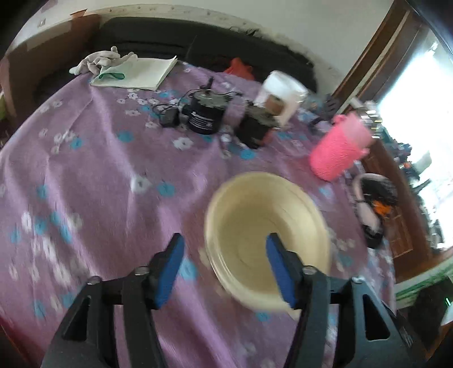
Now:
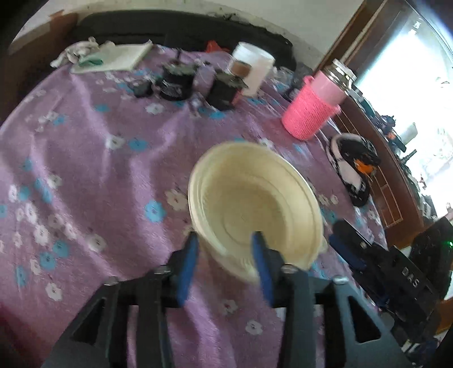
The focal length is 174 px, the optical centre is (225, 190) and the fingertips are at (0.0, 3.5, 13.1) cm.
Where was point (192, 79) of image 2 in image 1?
[223, 112]
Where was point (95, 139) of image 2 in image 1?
[118, 175]
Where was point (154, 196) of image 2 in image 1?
[186, 253]
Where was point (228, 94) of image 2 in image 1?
[259, 132]
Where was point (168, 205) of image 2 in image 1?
[201, 263]
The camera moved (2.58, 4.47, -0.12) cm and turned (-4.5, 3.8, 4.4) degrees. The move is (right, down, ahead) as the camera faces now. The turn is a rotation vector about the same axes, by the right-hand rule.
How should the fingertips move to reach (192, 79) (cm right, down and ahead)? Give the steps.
Same point in image 1: (223, 112)
Lens distortion: too large to triangulate
Estimated depth ≈ 24.3 cm
Right of the camera ≈ -5.5 cm
Down from the camera ≈ -18.4 cm
Offset = (right, down, depth) - fingertips = (-5.5, -18.4, 24.3) - (0.0, 3.5, 13.1) = (-5.5, -21.9, 11.2) cm
Between the fingers? no
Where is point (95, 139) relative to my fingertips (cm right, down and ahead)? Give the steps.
Same point in image 1: (118, 175)
Lens distortion: too large to triangulate
Estimated depth ≈ 17.0 cm
Right of the camera ≈ -16.7 cm
Down from the camera ≈ -6.5 cm
Offset = (right, down, depth) - fingertips = (-16.7, -6.5, 17.0) - (0.0, 3.5, 13.1) = (-16.7, -10.0, 3.9) cm
Between the fingers? no
